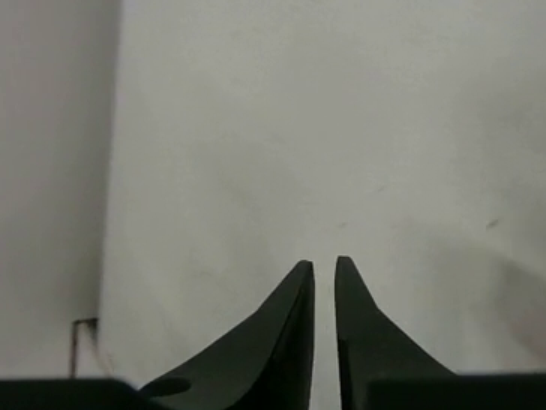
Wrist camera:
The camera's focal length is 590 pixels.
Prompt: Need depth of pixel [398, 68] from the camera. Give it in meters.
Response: 0.226m.

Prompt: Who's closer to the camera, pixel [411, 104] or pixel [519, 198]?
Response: Pixel [519, 198].

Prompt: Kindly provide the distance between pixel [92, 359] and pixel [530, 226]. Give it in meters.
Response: 0.580m.

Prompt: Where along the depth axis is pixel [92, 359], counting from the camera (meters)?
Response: 0.663m.

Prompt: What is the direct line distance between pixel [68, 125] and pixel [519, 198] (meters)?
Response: 0.485m.

